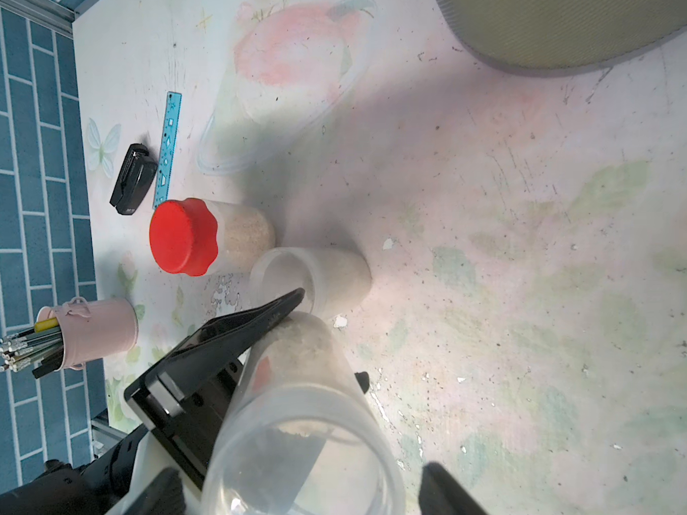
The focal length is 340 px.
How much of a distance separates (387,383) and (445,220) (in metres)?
0.162

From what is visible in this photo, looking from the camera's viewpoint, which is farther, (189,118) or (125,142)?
(125,142)

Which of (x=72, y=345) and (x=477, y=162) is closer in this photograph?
(x=477, y=162)

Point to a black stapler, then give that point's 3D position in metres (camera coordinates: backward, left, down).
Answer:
[132, 188], at (-0.494, 0.326, -0.099)

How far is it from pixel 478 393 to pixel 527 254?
0.122 m

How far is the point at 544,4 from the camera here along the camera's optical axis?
218 mm

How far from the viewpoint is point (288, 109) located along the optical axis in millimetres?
402

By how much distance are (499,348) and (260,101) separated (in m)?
0.359

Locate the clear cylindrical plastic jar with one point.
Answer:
[302, 407]

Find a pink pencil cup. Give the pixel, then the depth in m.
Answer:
(96, 326), 0.475 m

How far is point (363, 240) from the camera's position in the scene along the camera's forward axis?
0.369m

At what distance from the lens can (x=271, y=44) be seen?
41.0 centimetres

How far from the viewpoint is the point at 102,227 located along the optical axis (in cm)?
57.5

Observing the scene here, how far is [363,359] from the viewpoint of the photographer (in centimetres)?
37.2

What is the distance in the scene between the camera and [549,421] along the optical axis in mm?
307

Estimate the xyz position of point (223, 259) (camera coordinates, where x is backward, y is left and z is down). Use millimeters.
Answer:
(-335, 123, 3)

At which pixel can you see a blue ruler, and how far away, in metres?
(167, 146), 0.492 metres

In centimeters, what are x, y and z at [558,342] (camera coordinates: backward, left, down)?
(-30.4, -17.0, 6.6)

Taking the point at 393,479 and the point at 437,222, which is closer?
the point at 393,479

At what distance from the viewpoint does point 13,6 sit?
529 millimetres

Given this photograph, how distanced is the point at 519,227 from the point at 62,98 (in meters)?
0.776

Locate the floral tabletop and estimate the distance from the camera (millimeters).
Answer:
[566, 206], 301 millimeters
